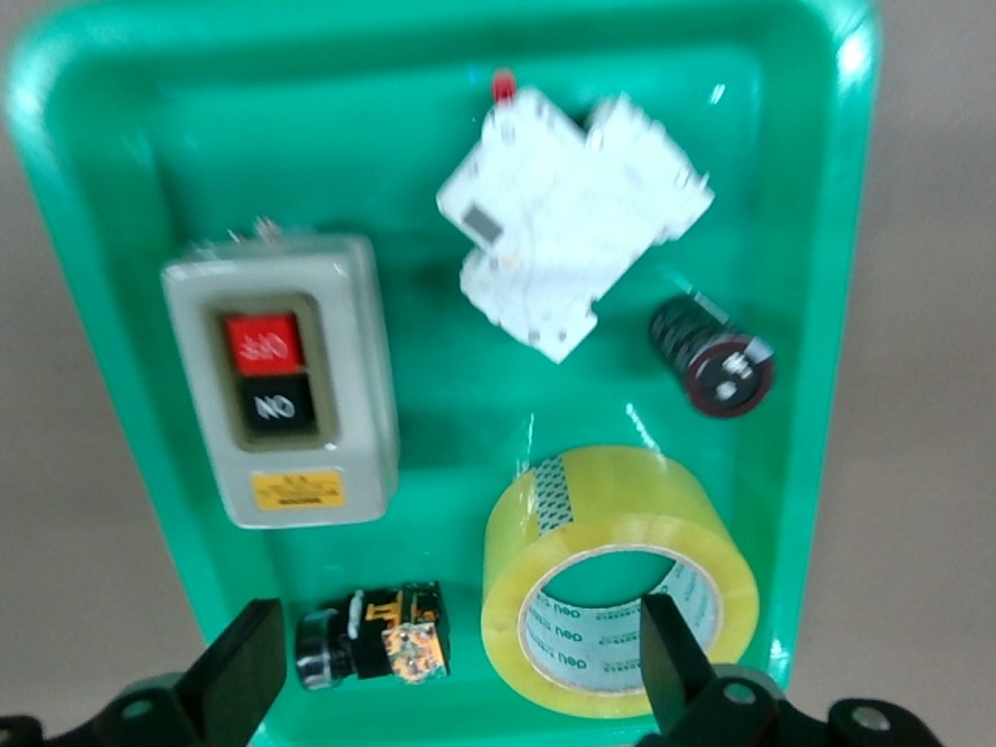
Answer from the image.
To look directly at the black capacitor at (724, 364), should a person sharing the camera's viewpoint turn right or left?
right
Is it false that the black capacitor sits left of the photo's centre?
yes
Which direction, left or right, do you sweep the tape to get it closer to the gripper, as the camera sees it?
left
